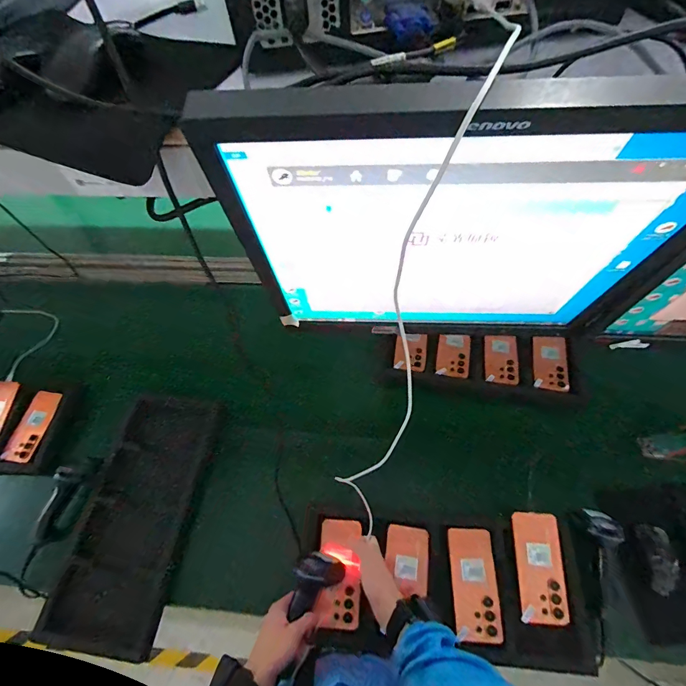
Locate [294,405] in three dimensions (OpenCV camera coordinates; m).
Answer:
(-0.117, 0.152, 0.905)

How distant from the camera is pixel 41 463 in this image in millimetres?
875

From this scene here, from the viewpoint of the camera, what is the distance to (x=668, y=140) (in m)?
0.220

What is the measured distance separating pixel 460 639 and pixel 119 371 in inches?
37.91

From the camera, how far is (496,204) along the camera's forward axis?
336mm

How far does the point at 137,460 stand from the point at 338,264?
67.6cm

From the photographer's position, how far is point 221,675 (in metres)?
0.510

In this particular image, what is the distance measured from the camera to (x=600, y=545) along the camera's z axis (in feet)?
2.201

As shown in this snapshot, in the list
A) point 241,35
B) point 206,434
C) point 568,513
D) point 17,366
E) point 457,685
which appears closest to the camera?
point 241,35

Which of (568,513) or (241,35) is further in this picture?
(568,513)

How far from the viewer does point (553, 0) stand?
323 millimetres

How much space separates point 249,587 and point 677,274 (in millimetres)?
834

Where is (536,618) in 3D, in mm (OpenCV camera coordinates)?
(328, 465, 628)

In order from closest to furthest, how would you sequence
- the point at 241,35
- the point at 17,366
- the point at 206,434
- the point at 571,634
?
the point at 241,35, the point at 571,634, the point at 206,434, the point at 17,366

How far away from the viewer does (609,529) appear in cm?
68.3

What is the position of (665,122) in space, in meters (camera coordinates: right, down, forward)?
(0.178, -0.122, 0.205)

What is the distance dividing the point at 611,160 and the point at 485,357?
751 millimetres

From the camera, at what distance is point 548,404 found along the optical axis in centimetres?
85.6

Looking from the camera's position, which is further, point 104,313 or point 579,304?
point 104,313

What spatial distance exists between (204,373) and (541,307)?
0.778 meters

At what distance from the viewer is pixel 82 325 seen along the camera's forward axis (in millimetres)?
1046

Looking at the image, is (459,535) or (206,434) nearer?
(459,535)

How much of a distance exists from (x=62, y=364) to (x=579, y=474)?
1.265 meters
